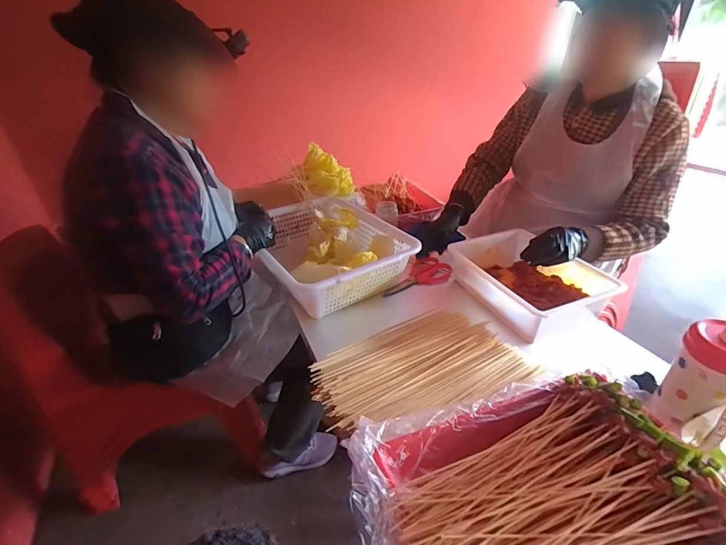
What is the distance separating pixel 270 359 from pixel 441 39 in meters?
2.016

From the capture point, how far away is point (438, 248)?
100.5cm

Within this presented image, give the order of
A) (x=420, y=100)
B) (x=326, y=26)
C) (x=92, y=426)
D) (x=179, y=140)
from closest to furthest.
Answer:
1. (x=179, y=140)
2. (x=92, y=426)
3. (x=326, y=26)
4. (x=420, y=100)

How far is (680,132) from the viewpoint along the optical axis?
83.7cm

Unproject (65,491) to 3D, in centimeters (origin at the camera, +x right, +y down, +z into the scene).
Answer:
(-81.6, 60.2, 99.8)

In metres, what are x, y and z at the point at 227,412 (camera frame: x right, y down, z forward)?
(-0.374, 0.389, 1.008)

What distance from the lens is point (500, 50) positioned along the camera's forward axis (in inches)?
83.03

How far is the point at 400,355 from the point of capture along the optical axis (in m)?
0.706

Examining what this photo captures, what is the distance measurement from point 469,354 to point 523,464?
9.85 inches

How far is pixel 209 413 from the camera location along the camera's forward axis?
100.8 cm

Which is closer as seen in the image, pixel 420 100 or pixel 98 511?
pixel 98 511

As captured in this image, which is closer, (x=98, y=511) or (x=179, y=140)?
(x=179, y=140)

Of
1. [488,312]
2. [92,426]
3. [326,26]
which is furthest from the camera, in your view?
[326,26]

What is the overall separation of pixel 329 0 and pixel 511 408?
5.820 ft

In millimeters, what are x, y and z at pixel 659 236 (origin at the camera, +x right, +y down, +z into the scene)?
(733, -89, 897)

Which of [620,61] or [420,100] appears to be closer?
[620,61]

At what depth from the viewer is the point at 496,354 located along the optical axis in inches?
27.14

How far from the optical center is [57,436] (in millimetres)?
943

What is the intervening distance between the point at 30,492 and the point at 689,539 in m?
1.403

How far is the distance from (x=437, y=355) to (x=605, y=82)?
79.0 centimetres

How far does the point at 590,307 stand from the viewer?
76.1 cm

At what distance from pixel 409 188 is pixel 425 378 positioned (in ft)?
3.005

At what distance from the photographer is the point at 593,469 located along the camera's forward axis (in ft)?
1.429
